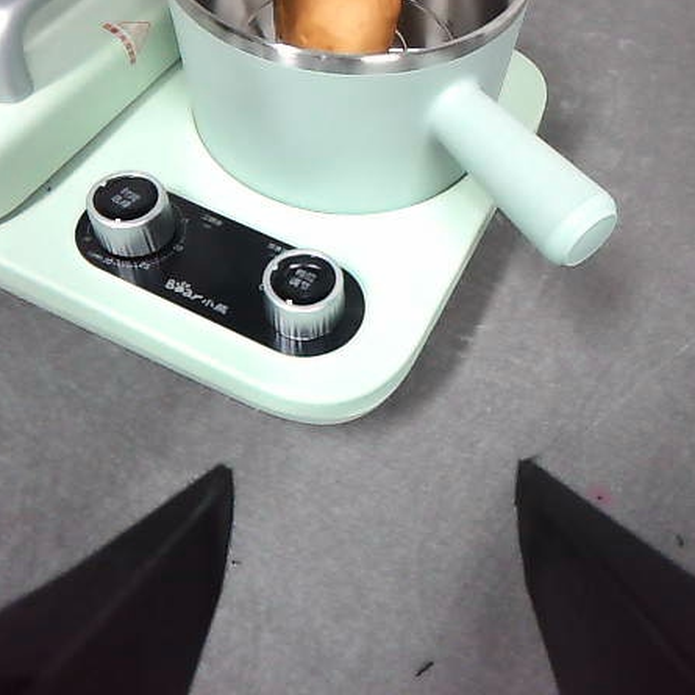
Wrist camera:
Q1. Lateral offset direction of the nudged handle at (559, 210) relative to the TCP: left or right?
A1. right

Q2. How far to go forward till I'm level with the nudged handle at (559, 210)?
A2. about 14 cm

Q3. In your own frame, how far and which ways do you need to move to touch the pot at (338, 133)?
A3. 1 cm to the left / 4 cm up / 19 cm forward

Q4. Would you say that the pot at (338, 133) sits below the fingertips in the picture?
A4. no

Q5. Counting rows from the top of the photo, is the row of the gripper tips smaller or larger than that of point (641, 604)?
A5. smaller

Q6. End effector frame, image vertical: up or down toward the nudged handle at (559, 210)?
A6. up

